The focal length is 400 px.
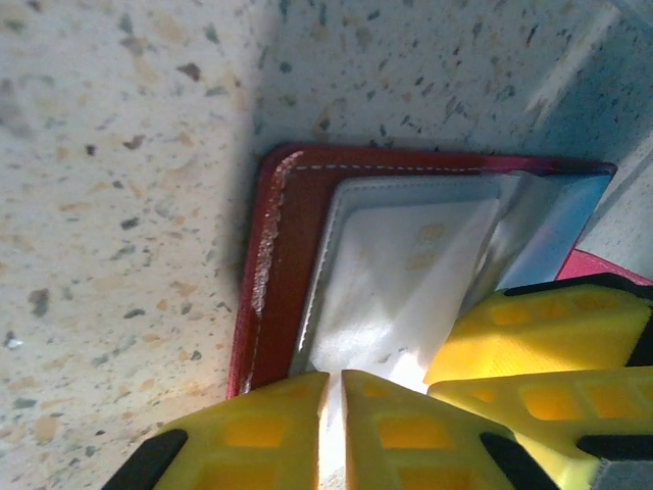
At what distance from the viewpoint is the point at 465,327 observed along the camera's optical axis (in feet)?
0.40

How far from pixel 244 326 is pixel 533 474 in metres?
0.05

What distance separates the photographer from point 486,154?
0.10 metres

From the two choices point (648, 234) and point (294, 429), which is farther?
point (648, 234)

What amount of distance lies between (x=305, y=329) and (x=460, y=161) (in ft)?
0.16

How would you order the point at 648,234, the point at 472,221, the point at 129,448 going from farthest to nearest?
the point at 648,234 > the point at 472,221 > the point at 129,448

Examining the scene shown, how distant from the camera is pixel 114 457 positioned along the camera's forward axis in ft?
0.25

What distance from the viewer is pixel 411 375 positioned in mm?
121

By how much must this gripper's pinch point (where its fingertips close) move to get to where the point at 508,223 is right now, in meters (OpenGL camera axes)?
(0.054, 0.041, -0.028)

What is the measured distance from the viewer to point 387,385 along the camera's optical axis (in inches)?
3.13

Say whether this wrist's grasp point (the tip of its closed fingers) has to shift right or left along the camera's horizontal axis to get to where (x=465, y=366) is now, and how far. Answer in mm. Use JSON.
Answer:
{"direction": "right", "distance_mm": 42}

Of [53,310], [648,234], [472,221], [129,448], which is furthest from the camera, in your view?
[648,234]

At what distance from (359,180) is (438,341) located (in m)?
0.07

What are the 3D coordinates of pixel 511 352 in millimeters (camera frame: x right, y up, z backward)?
(55, -32, -117)

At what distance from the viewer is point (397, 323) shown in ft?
0.33

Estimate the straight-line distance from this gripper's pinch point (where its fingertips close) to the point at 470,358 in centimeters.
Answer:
5.1

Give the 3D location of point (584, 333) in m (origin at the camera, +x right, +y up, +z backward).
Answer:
(0.073, -0.025, -0.112)

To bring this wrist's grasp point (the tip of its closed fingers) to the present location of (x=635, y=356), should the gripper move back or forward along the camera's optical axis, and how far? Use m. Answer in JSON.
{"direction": "forward", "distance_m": 0.019}

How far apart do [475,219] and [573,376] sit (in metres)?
0.04

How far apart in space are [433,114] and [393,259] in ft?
0.10

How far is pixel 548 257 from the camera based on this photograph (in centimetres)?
16.1

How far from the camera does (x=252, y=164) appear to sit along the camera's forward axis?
6.1cm

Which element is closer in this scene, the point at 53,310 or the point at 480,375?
the point at 53,310

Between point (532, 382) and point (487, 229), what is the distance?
0.04 meters

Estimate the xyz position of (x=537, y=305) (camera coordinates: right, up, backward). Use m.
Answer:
(0.066, -0.019, -0.123)

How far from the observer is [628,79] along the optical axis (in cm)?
13.1

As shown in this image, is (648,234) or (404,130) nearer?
(404,130)
